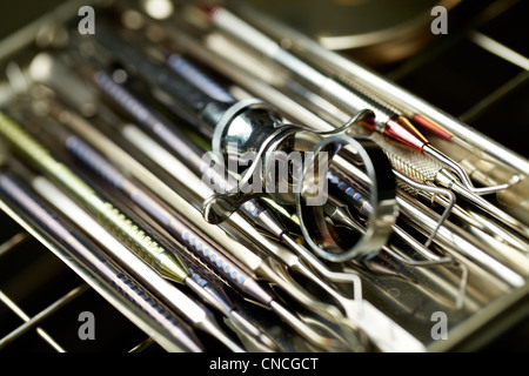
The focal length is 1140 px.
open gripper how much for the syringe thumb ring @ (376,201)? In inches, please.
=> around 1.1 inches
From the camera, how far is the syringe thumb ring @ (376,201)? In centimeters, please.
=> around 25.1 centimeters
